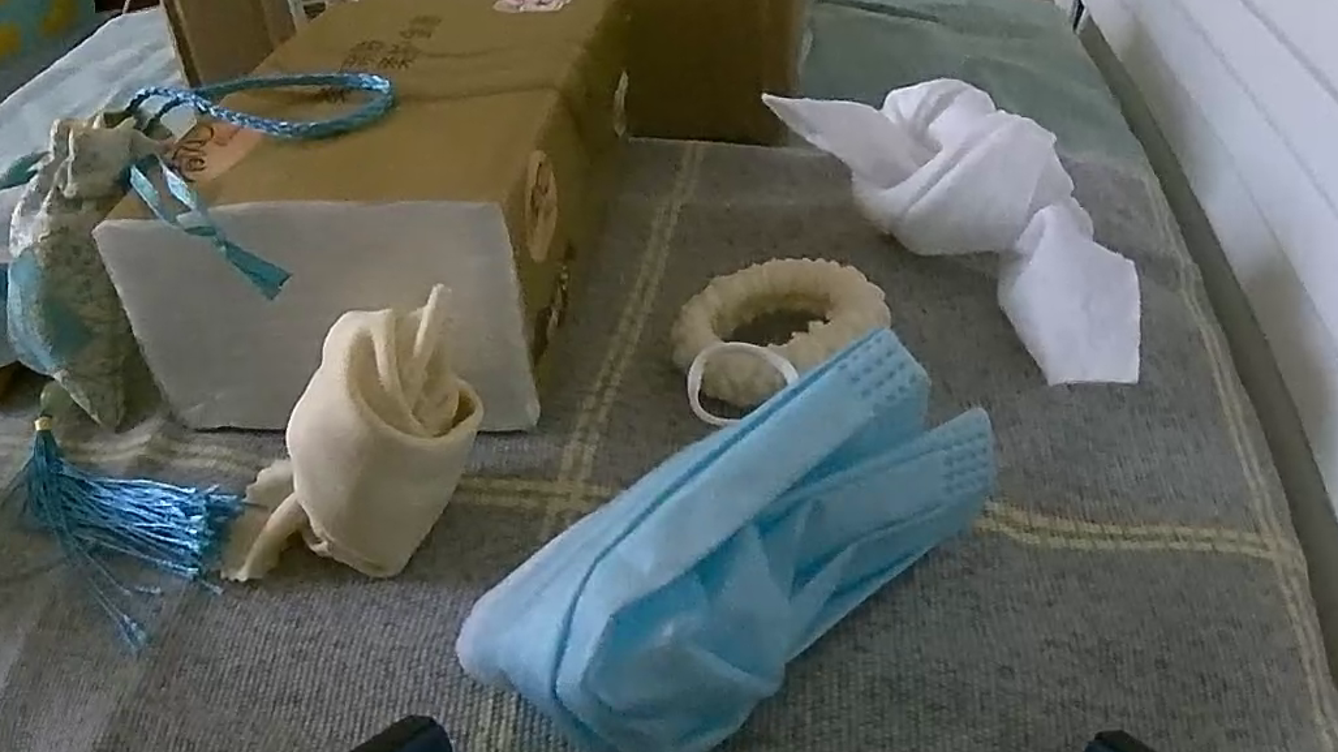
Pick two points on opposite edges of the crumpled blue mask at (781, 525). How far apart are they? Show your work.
Physical span ≈ 7.5 cm
Endpoints: (544, 716), (926, 410)
Apparent span = sqrt((926 - 544)^2 + (716 - 410)^2) = 489 px
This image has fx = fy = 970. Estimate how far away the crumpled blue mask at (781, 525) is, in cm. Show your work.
Distance from the camera = focal length * physical span / apparent span = 970 * 7.5 / 489 = 14.9 cm
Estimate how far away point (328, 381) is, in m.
0.152
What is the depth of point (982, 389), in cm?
21.2
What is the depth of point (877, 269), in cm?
23.7
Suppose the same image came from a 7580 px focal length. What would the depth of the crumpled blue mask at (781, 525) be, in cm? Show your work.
Distance from the camera = focal length * physical span / apparent span = 7580 * 7.5 / 489 = 116.3 cm
